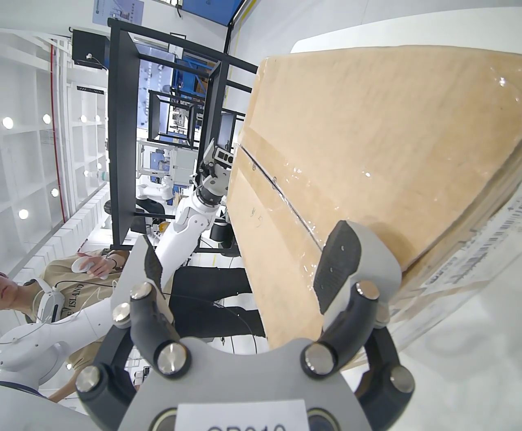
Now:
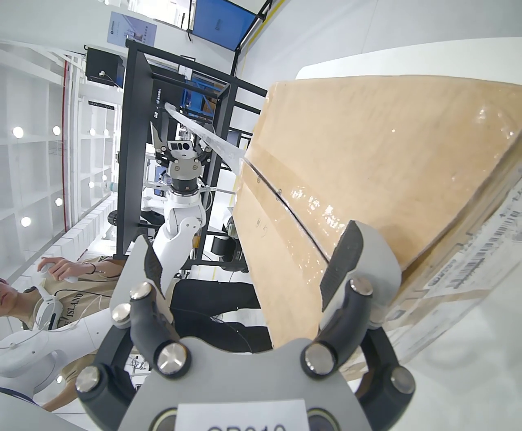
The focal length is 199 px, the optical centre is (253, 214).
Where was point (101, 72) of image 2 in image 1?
[88, 55]
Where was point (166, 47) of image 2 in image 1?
[154, 25]
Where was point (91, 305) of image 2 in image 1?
[93, 296]
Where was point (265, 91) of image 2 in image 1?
[256, 67]
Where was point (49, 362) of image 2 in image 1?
[53, 354]
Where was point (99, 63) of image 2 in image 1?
[85, 45]
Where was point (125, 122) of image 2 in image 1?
[111, 107]
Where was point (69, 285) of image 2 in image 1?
[69, 276]
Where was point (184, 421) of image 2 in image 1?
on the gripper
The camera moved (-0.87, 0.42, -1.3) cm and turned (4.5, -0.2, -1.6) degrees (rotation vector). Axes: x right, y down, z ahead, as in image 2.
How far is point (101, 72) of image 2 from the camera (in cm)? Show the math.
In image 1: (88, 55)
Lens distortion: too large to triangulate
Depth by eye ≈ 312.0 cm
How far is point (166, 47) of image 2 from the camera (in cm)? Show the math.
In image 1: (154, 25)
Lens distortion: too large to triangulate
Depth by eye ≈ 326.6 cm
